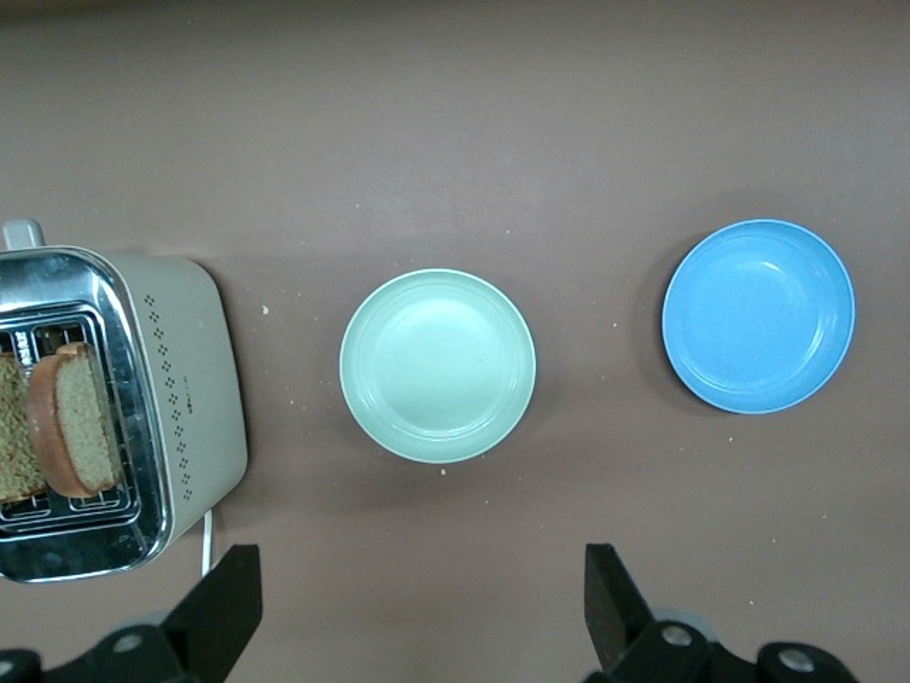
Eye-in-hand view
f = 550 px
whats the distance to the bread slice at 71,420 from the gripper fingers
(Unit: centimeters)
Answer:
I'd put it at 32.6 centimeters.
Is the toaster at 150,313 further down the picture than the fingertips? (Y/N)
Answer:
N.
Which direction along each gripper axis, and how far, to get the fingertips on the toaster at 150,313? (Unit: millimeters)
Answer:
You'd move 230 millimeters to the left, 65 millimeters up and 267 millimeters forward.
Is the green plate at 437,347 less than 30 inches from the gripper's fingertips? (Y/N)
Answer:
Y
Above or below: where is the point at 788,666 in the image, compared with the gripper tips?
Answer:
The point at 788,666 appears below the gripper tips in the image.
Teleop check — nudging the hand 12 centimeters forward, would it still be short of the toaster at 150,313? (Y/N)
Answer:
Y
